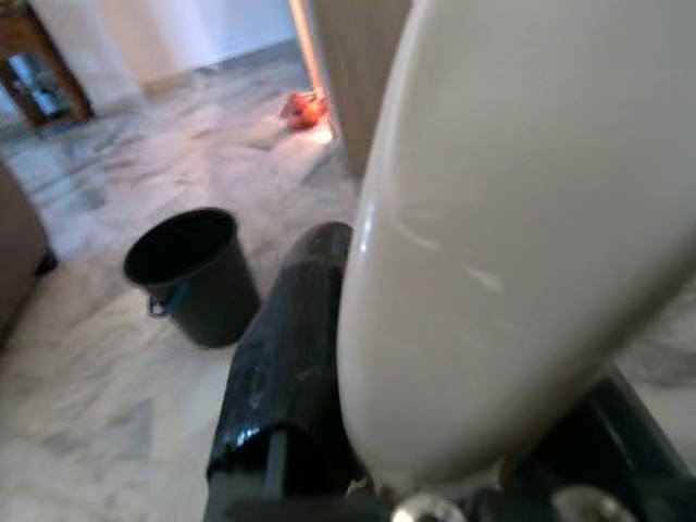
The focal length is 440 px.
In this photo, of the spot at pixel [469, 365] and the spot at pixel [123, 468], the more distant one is the spot at pixel [123, 468].
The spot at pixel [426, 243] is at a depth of 7cm.
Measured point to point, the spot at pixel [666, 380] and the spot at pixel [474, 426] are 100cm apart.
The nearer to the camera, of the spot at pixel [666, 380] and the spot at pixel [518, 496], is the spot at pixel [518, 496].
